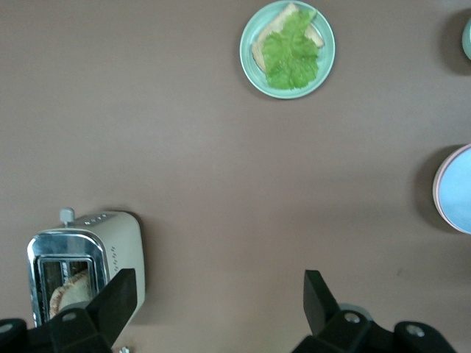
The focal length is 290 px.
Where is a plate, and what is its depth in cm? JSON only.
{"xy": [452, 183], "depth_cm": 60.3}
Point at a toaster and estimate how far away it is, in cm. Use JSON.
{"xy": [76, 257], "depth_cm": 51.1}
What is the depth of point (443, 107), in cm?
60.4
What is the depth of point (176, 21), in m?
0.62
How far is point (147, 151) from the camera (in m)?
0.66
